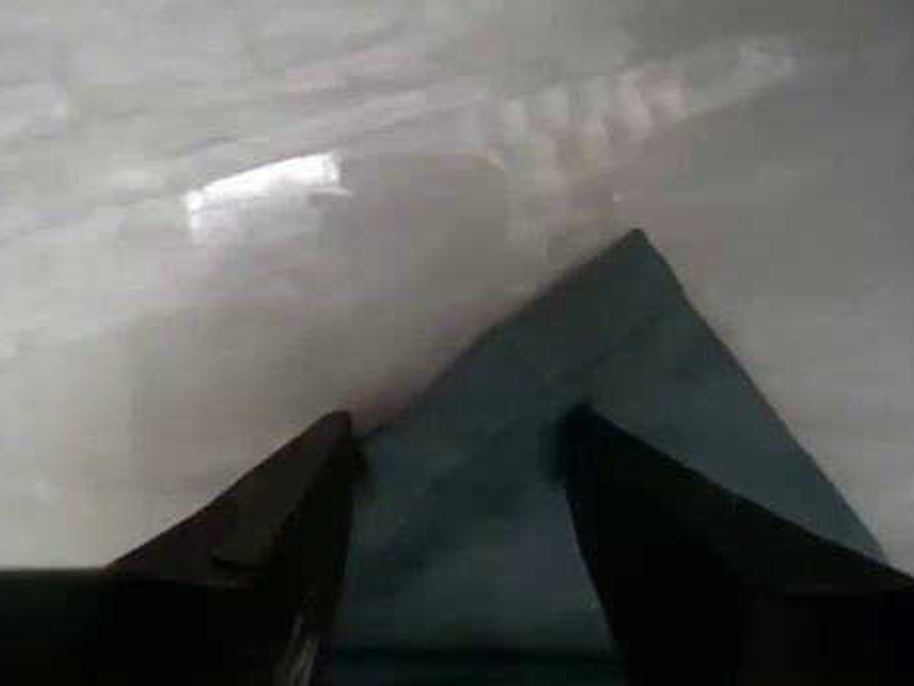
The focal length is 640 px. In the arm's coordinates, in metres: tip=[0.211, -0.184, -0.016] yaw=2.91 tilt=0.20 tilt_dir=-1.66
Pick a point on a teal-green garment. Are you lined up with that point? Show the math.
Teal-green garment: at (465, 585)
Spot straight below the gripper: (457, 444)
Gap right in the image: about 0.001 m
Gap up in the image: about -0.026 m
Image right, in the arm's axes = (cos(yaw), sin(yaw)) = (cos(2.91), sin(2.91)) = (-0.973, 0.230)
Image up, in the arm's axes = (-sin(yaw), cos(yaw)) = (-0.230, -0.973)
Move = gap right * image right + gap up * image up = 0.001 * (-0.973, 0.230) + (-0.026) * (-0.230, -0.973) = (0.005, 0.026) m
New position = tip + move = (0.211, -0.184) + (0.005, 0.026) = (0.216, -0.158) m
Length of the move = sqrt(0.005^2 + 0.026^2) = 0.026 m
Lined up (within 0.02 m)? 0.026 >= 0.02, so no
